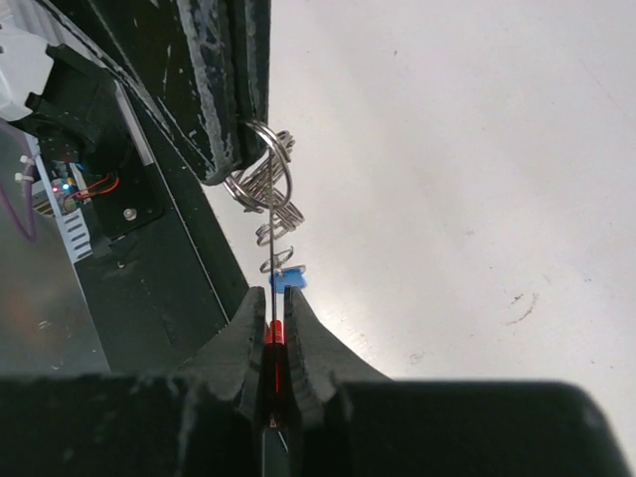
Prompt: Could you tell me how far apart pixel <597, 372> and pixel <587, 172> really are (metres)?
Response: 0.202

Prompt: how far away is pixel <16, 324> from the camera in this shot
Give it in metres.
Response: 0.426

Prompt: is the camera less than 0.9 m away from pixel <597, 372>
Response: yes

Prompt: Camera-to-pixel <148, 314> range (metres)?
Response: 0.429

